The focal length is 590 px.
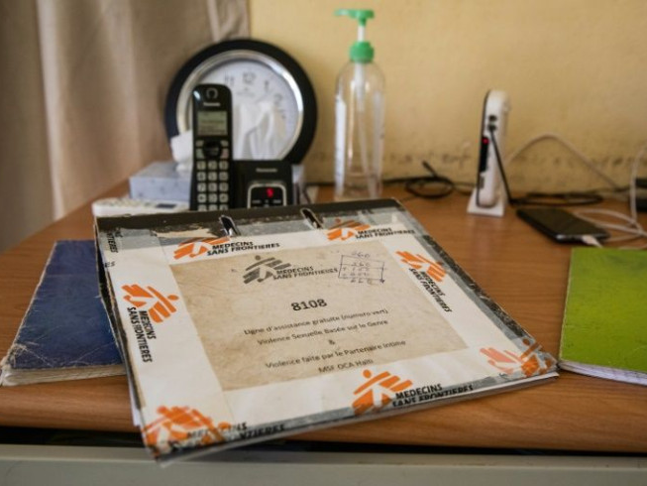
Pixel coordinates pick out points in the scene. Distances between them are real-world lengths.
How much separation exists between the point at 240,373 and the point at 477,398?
0.59 feet

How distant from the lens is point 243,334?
18.3 inches

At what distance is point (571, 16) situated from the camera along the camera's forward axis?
94 cm

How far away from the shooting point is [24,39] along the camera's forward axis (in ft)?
3.20

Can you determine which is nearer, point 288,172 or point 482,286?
point 482,286

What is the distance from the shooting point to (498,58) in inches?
38.0

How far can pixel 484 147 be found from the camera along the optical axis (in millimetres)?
866

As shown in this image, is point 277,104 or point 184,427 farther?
point 277,104

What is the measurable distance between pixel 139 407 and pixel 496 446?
0.84 ft

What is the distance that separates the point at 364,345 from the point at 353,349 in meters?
0.01

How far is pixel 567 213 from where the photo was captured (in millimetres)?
866

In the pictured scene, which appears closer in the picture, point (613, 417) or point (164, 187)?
point (613, 417)

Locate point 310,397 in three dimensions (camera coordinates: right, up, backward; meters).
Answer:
(-0.01, -0.11, -0.41)

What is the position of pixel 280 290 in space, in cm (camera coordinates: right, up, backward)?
(-4, -4, -51)

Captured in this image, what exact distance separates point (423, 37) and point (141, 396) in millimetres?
773

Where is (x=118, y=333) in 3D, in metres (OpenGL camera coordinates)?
(-0.15, -0.07, -0.45)

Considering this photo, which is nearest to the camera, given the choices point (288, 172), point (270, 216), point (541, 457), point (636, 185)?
point (541, 457)

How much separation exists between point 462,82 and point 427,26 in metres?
0.11

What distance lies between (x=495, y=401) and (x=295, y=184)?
1.54ft

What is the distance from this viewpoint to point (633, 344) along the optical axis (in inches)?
19.7

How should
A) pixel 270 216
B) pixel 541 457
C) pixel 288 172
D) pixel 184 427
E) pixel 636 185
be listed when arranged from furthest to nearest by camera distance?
1. pixel 636 185
2. pixel 288 172
3. pixel 270 216
4. pixel 541 457
5. pixel 184 427

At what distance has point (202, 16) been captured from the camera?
0.98 meters

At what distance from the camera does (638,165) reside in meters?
1.00
